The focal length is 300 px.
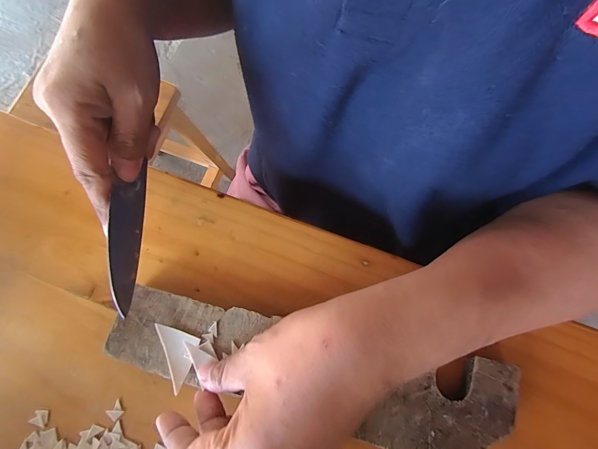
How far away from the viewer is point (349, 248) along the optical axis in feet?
0.78

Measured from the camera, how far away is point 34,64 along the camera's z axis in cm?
122.8

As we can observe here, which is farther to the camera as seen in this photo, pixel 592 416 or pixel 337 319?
pixel 592 416

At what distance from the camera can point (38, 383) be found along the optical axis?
21.4 centimetres

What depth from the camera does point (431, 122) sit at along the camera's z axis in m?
0.15

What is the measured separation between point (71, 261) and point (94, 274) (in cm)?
2.4

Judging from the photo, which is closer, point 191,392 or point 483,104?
point 483,104

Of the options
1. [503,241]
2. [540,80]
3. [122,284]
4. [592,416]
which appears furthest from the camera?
[592,416]

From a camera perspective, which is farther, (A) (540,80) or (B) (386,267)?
(B) (386,267)

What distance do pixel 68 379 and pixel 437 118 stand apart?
28.9cm

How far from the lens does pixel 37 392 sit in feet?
0.70

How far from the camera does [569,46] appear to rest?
4.47 inches

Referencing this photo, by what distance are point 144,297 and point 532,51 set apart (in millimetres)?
248

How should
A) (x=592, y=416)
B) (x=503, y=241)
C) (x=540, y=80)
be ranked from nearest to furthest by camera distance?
(x=540, y=80) → (x=503, y=241) → (x=592, y=416)

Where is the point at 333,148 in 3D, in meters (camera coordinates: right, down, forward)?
(0.025, -0.055, 0.221)

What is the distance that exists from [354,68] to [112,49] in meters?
0.14

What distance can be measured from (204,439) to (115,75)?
0.20m

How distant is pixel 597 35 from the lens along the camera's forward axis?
10.8 cm

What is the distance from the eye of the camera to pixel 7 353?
0.722 ft

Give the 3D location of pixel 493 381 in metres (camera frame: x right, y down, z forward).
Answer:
(0.124, 0.100, 0.194)

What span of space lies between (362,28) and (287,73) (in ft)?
0.20

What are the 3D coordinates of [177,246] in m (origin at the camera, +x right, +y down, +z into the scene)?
(-0.094, 0.017, 0.237)

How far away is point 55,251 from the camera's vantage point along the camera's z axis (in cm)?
24.1
